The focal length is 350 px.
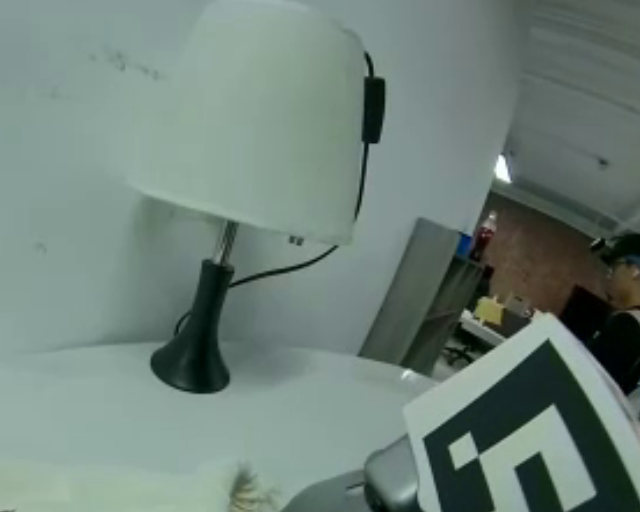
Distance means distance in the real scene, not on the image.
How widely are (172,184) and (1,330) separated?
238mm

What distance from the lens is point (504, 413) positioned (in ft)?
0.33

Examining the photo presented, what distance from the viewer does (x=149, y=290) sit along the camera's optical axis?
1.347 ft

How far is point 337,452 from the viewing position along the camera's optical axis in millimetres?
345

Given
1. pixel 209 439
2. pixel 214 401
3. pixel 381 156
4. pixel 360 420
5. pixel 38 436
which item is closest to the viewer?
pixel 38 436

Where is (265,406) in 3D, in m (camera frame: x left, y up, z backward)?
(0.055, -0.169, -0.374)

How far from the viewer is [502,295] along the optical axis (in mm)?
3198

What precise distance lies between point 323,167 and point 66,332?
318 millimetres

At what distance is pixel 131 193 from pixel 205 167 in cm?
16.0

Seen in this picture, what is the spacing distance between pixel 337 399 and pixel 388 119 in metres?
0.58

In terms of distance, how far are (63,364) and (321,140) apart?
331 mm

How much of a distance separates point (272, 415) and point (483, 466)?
308mm

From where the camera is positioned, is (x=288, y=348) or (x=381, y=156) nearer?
(x=288, y=348)

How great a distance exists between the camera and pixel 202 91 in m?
0.26

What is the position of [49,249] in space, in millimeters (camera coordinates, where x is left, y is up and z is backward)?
(259, 26, -288)

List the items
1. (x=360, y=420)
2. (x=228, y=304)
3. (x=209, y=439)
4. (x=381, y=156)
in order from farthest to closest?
1. (x=381, y=156)
2. (x=228, y=304)
3. (x=360, y=420)
4. (x=209, y=439)

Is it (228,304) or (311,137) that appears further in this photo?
(228,304)

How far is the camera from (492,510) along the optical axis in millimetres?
82

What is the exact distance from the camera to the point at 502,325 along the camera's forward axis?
302.8 cm

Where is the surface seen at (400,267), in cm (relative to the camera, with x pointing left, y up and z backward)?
(-24.7, -3.1, -117.2)

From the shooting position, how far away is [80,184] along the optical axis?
0.30m

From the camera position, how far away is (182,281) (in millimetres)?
454

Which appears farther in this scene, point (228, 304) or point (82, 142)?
point (228, 304)
